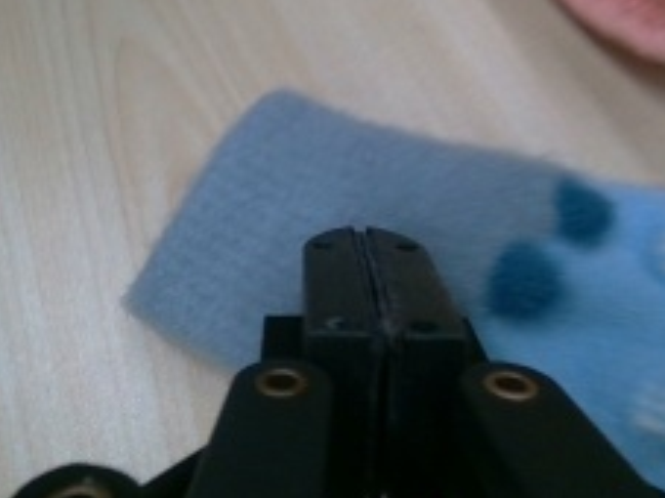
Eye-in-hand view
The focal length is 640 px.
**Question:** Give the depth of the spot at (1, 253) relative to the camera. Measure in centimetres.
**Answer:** 13.4 cm

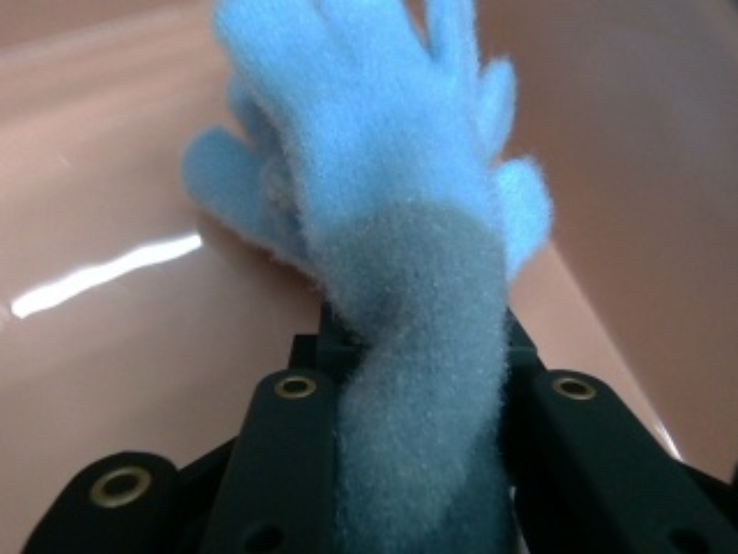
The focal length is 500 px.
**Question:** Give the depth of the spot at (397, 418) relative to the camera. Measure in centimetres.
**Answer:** 7.4 cm

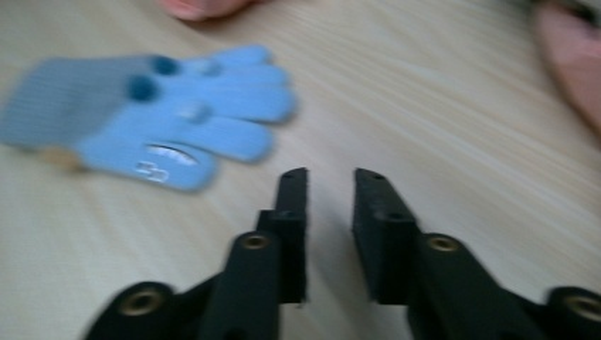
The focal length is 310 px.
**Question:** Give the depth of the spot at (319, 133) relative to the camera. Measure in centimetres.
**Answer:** 14.4 cm

